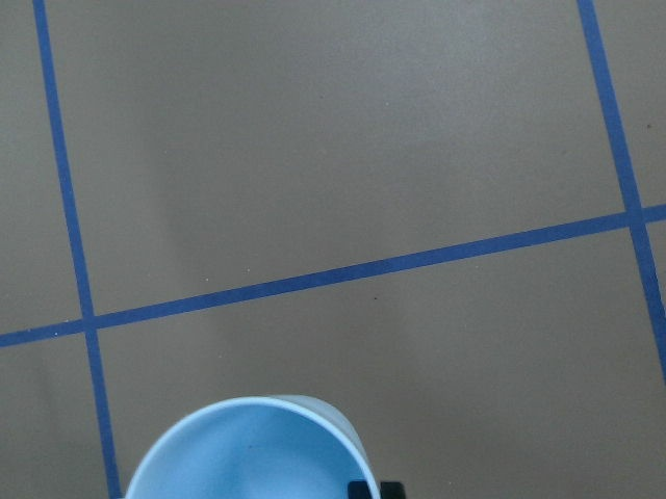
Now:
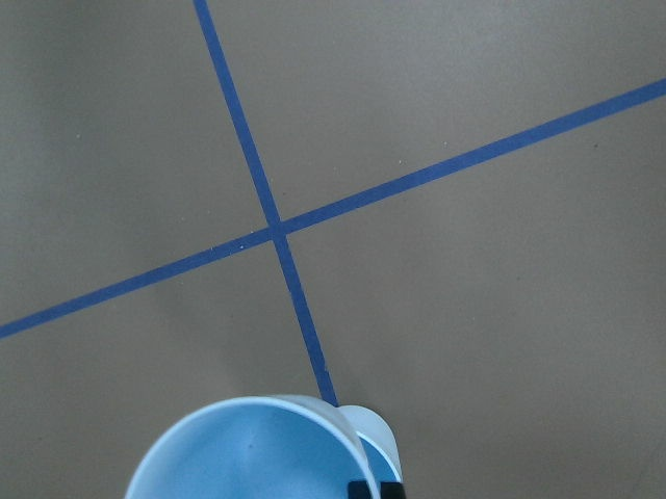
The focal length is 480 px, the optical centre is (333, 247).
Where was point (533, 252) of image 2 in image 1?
[307, 385]
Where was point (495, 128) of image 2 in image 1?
[294, 265]
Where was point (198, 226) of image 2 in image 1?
[19, 306]
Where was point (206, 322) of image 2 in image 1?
[15, 398]
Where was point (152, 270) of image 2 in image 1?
out of view
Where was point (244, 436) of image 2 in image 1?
out of view
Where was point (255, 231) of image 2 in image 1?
[70, 320]
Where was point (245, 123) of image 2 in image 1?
[74, 215]
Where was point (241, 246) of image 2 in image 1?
[56, 333]
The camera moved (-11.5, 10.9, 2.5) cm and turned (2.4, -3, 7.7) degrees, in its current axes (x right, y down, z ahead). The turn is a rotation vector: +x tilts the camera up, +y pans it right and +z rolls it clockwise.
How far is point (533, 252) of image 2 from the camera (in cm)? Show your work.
Match in image 1: (307, 385)
Lens distortion: small
Corrected for the turn = (307, 385) rotated by (-2.4, 3, -7.7) degrees = (352, 408)
Parallax in x = 352 − 533 = -181 px
Pixels from centre = 352 − 333 = 19 px
Depth = (focal length × move right − pixels from centre × move ahead) / parallax = (480 × (-11.5) − 19 × 2.5) / (-181) = (-5520 − 47.5) / (-181) = -5567.5 / (-181) = 30.8 cm
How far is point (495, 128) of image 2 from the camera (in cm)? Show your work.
Match in image 1: (294, 265)
Lens distortion: small
Corrected for the turn = (294, 265) rotated by (-2.4, 3, -7.7) degrees = (323, 288)
Parallax in x = 323 − 495 = -172 px
Pixels from centre = 323 − 333 = -10 px
Depth = (focal length × move right − pixels from centre × move ahead) / parallax = (480 × (-11.5) − (-10) × 2.5) / (-172) = (-5520 − (-25)) / (-172) = -5495 / (-172) = 31.9 cm
